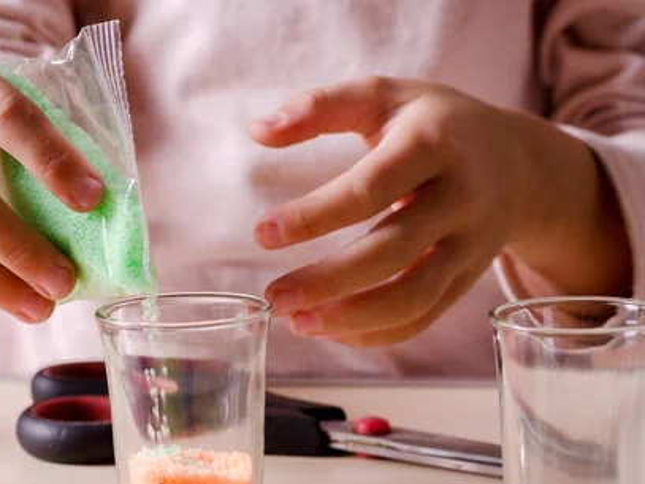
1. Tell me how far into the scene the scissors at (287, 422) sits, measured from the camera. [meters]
Approx. 0.550 m.
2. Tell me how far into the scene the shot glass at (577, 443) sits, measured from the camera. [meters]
Approx. 0.433 m.
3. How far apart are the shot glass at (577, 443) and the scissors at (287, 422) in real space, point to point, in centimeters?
Approx. 13.3 cm.
